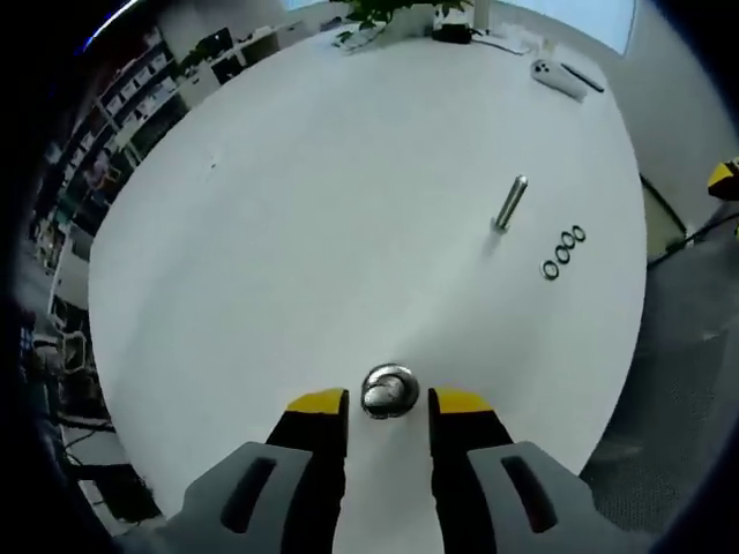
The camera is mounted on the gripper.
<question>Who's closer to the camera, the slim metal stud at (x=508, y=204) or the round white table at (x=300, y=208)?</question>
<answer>The slim metal stud</answer>
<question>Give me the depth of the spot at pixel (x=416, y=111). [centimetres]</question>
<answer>27.1 cm</answer>
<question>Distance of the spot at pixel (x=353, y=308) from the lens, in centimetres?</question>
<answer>18.9 cm</answer>
